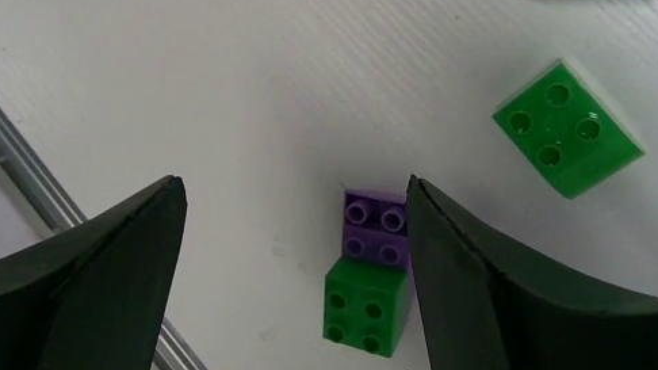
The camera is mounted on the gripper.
[request] Are the parallel jaws to the left of the green lego at (367, 304)?
[reply] yes
[request] where is the purple lego at (377, 228) relative to the green lego at (367, 304) in camera left/right, up/down, forward/back terms?
[reply] 0.5 centimeters right; 2.9 centimeters up; 1.3 centimeters forward
